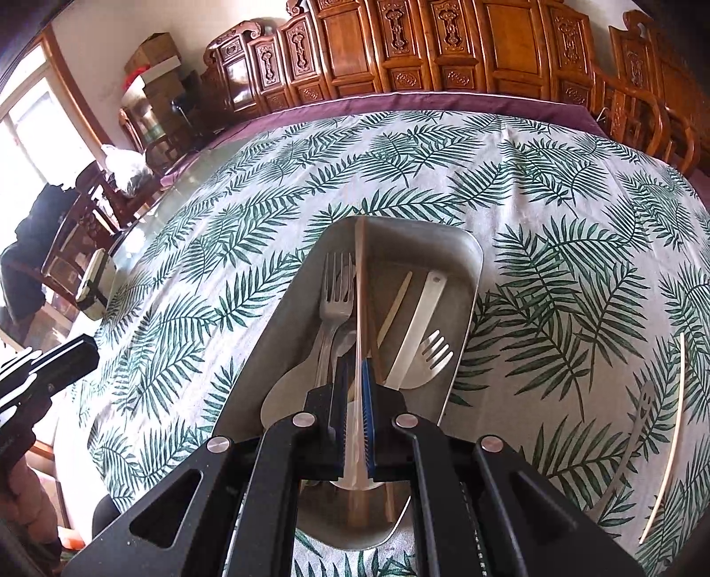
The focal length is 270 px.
straight-line distance the surface at (155, 182) to the surface at (546, 433):
1909 mm
straight-line distance the surface at (245, 234) to the surface at (188, 326):
142 mm
straight-line distance the surface at (562, 379) to the surface at (173, 105):
1908 mm
